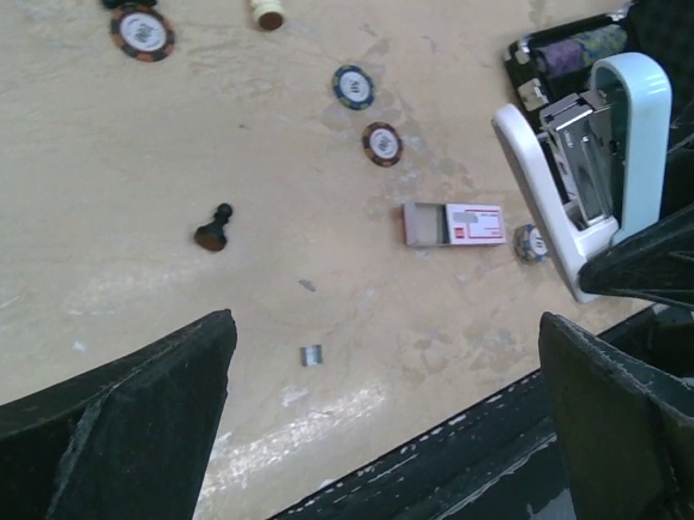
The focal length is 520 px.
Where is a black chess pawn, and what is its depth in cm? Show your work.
Pixel: (210, 237)
Opposite edges: (202, 246), (232, 215)
Span in the image = sqrt((232 - 202)**2 + (246 - 215)**2) = 43 px
Actual span ~ 2.9 cm
Distance from the camera = focal length * actual span / span in the image = 520 * 2.9 / 43 = 35.1 cm
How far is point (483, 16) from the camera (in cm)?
55.6
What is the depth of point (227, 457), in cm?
33.0
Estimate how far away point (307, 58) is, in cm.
41.8
